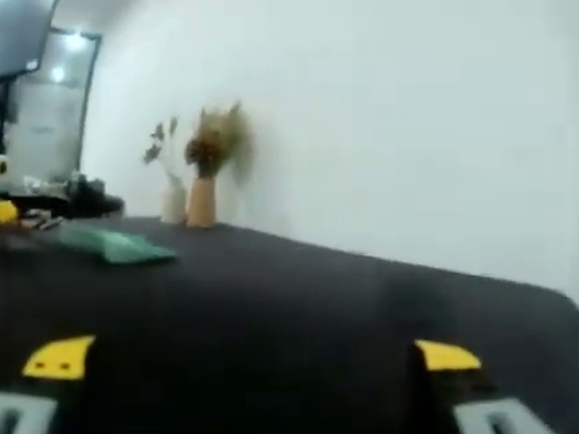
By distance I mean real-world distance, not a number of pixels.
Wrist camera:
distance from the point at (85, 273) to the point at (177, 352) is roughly 228 mm
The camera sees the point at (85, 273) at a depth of 312 mm.
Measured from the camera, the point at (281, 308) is 311 mm away.
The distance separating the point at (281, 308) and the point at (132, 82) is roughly 1648 mm.
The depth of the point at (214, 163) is 755 mm.
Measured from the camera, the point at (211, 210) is 775 mm away.
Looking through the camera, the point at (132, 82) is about 1347 mm away.
